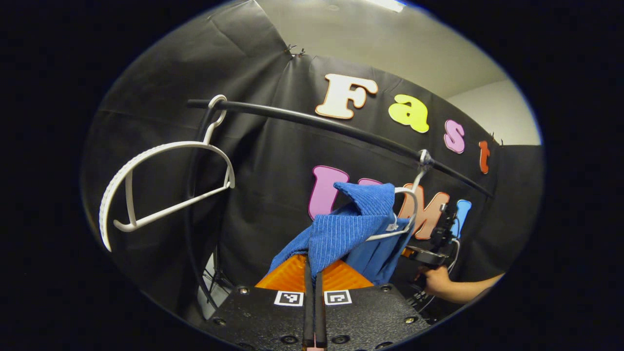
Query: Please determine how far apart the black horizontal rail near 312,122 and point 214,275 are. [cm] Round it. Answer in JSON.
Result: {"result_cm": 96}
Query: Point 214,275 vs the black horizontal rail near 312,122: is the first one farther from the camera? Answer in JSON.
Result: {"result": true}
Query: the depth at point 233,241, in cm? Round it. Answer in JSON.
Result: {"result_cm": 60}
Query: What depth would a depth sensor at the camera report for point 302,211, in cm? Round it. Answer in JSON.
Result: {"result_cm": 60}
